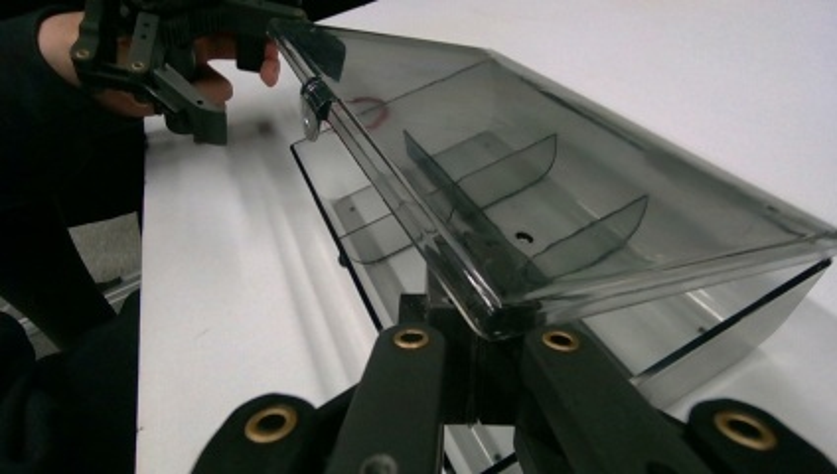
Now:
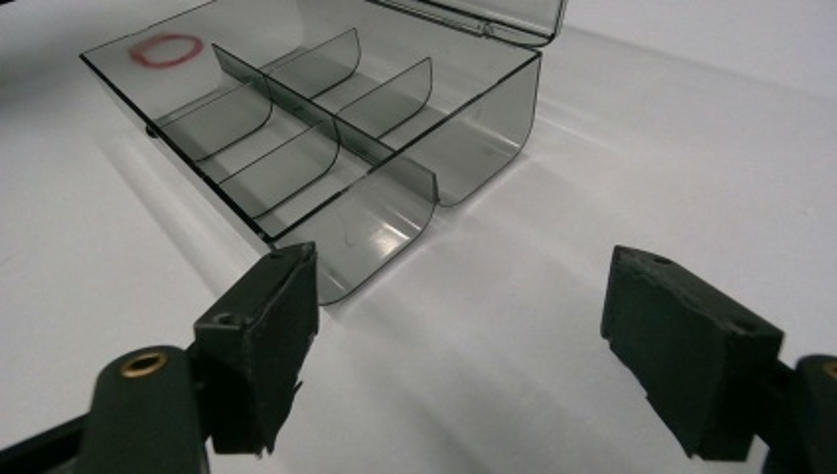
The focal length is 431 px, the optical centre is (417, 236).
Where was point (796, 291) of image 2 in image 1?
out of view
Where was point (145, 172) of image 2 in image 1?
[323, 260]
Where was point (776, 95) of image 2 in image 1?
out of view
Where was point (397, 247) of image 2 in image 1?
hidden
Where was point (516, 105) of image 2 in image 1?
[776, 312]
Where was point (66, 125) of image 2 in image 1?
[263, 186]
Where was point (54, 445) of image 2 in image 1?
on the gripper
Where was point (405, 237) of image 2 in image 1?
hidden
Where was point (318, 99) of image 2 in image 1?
[501, 205]
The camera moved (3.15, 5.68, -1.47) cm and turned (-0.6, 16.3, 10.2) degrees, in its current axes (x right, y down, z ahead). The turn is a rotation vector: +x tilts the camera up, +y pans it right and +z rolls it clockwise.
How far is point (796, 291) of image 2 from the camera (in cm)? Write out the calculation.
In image 1: out of view, so can't triangulate
Depth by eye ≈ 13.7 cm
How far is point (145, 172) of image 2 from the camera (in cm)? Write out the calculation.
In image 1: (323, 260)
Lens distortion: small
With the camera's turn undone = (323, 260) rotated by (0.6, -16.3, -10.2) degrees = (189, 288)
Disparity in y = 288 − 172 = 116 px
Pixels from centre = 288 − 236 = 52 px
Depth = (focal length × move down − pixels from centre × move ahead) ÷ disparity = (431 × 5.68 − 52 × (-1.47)) ÷ 116 = (2448.08 − (-76.44)) ÷ 116 = 2524.52 ÷ 116 = 21.8 cm
